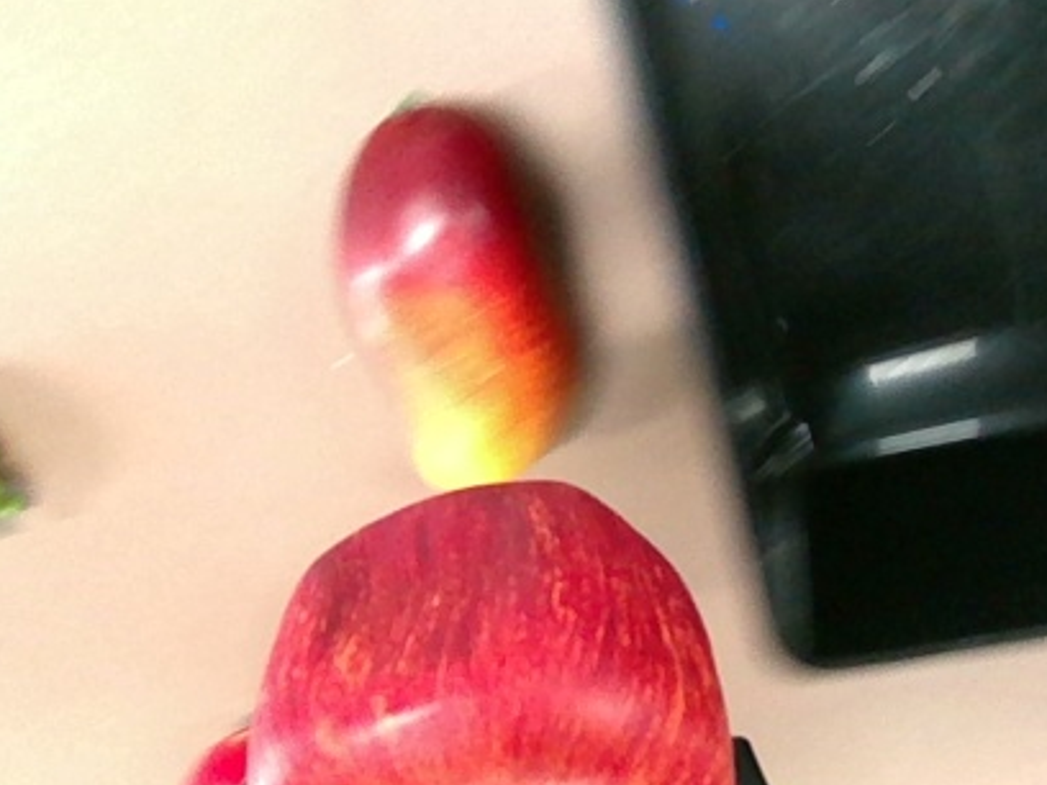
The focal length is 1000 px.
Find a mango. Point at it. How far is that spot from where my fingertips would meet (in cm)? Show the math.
Where the fingertips would meet: pixel (512, 784), depth ≈ 16.4 cm
Mango: pixel (458, 321), depth ≈ 28.1 cm
Forward = object depth - fingertip depth = 28.1 - 16.4 = 11.7 cm
Right of the fingertips ≈ -2.3 cm
Down from the fingertips ≈ -8.7 cm
Total distance = √(forward² + right² + down²) = √(11.7² + (-2.3)² + (-8.7)²) = 14.8 cm
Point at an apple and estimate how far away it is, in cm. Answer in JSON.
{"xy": [491, 747], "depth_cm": 11.2}
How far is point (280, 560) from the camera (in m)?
0.389
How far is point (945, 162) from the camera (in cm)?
29.9
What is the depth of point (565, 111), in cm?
30.7
